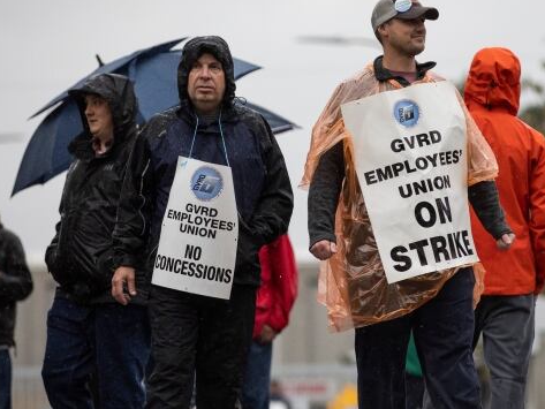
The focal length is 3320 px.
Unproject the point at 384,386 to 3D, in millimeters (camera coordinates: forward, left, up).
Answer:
(14416, -485, -790)

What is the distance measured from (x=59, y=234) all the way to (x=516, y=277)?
2517mm

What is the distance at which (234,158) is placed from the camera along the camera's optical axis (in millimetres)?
14632

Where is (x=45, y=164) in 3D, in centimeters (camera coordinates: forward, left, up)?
(1934, 132, 23)

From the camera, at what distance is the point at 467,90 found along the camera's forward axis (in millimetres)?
16517

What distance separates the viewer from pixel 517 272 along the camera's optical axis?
1582cm

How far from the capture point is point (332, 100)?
49.0ft

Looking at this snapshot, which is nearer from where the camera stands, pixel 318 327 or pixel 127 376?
pixel 127 376

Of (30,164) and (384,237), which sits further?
(30,164)

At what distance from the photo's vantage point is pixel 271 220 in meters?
14.7

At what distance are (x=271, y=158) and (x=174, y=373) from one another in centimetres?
120

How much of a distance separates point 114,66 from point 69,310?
276 centimetres

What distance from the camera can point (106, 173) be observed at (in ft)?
54.5

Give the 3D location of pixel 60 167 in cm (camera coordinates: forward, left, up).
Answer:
(1933, 123, 21)

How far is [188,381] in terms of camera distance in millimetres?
14294

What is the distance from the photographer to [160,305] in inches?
565

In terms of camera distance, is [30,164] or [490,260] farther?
[30,164]

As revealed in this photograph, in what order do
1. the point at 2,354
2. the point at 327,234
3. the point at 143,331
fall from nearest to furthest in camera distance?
the point at 327,234, the point at 143,331, the point at 2,354

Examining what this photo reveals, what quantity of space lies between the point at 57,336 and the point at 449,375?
10.4 ft

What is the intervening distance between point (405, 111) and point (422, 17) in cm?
42

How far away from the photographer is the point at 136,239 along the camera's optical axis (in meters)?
14.6

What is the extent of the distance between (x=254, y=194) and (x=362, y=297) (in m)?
0.69

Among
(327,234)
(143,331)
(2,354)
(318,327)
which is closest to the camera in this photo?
(327,234)
